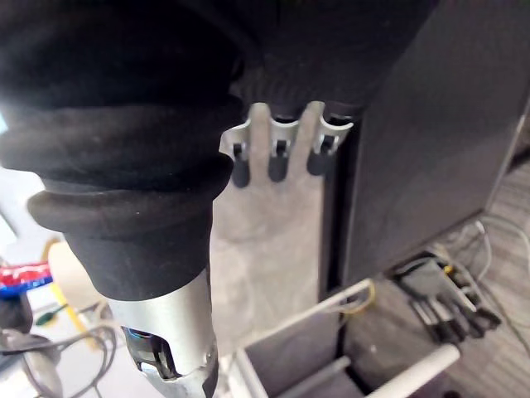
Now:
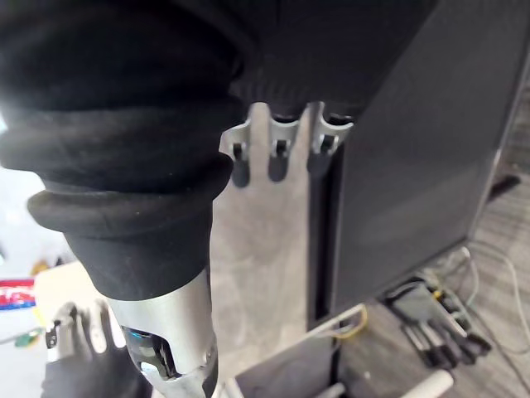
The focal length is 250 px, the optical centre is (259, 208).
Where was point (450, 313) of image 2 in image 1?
[460, 288]
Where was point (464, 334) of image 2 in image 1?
[474, 309]
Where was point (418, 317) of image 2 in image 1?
[427, 292]
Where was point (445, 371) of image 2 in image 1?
[452, 345]
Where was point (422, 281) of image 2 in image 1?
[433, 257]
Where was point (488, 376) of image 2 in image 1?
[496, 349]
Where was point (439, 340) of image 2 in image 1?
[447, 315]
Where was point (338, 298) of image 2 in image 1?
[350, 269]
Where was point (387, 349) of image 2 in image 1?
[393, 324]
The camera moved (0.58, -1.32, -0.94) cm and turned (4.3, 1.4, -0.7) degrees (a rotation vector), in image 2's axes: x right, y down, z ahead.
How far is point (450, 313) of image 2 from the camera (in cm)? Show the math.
In image 1: (460, 288)
Lens distortion: small
Without the rotation = (460, 288) rotated by (-4.3, -1.4, 0.7) degrees = (454, 310)
Parallax in x = 454 - 450 = 4 px, too small to triangulate
Estimated depth: about 74.0 cm
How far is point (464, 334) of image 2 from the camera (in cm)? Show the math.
In image 1: (474, 309)
Lens distortion: small
Without the rotation = (474, 309) rotated by (-4.3, -1.4, 0.7) degrees = (469, 332)
Parallax in x = 469 - 464 = 5 px, too small to triangulate
Estimated depth: about 70.6 cm
